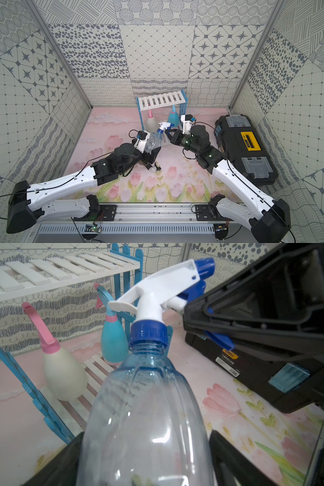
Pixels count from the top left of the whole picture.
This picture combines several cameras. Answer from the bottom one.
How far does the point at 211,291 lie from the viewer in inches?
3.88

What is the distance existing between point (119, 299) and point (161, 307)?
3.9cm

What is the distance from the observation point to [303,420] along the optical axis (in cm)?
43.9

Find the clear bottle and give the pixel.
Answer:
(146, 422)

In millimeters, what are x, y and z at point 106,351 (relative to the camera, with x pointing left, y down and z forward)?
(166, -37, 386)

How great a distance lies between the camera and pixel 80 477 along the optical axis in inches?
2.36

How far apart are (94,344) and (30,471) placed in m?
0.37

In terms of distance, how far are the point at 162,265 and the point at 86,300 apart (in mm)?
380

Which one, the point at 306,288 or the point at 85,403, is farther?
the point at 85,403

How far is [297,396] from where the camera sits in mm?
389

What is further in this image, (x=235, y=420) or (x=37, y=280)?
(x=235, y=420)

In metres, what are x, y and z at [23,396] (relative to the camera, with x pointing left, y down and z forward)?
(0.370, 0.081, 0.328)

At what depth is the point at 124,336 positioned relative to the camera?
385 millimetres

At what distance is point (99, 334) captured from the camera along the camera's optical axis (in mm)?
541

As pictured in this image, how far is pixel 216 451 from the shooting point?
9.0cm

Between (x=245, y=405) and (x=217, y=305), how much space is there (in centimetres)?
42.0

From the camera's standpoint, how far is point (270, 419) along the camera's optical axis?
420mm
